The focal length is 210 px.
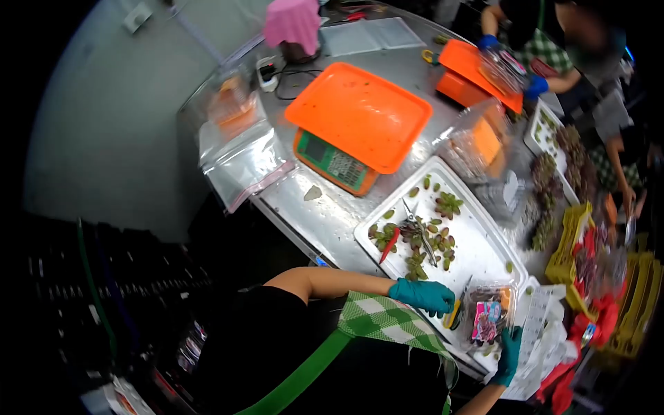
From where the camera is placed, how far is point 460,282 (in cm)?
48.1

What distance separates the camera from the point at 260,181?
550 millimetres

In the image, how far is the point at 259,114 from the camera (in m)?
0.59

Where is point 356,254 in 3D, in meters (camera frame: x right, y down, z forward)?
(0.025, 0.103, 0.517)

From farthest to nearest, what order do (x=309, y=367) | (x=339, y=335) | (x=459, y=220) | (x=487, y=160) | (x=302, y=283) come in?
(x=459, y=220) → (x=487, y=160) → (x=302, y=283) → (x=339, y=335) → (x=309, y=367)

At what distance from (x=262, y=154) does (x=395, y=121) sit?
14.78 inches

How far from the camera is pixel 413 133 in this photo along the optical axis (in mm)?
443

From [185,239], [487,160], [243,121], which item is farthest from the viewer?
[185,239]

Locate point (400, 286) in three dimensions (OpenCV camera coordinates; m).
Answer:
(0.091, 0.122, 0.333)

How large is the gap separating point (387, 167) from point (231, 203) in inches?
17.15

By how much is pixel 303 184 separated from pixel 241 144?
0.24 metres

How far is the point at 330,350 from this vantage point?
0.508ft

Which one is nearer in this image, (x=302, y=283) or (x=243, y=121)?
(x=302, y=283)

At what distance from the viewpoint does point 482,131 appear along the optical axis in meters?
0.42

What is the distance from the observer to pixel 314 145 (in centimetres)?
50.2

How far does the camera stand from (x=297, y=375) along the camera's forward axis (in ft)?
0.39

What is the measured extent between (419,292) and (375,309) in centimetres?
14.4

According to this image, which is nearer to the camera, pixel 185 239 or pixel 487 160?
pixel 487 160

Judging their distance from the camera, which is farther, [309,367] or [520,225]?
[520,225]

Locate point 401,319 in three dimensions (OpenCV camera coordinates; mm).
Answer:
(66, 128, 227)

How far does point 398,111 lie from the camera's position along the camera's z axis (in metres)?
0.45

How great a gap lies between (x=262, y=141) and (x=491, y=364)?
0.99 m

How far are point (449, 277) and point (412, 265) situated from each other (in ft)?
0.39
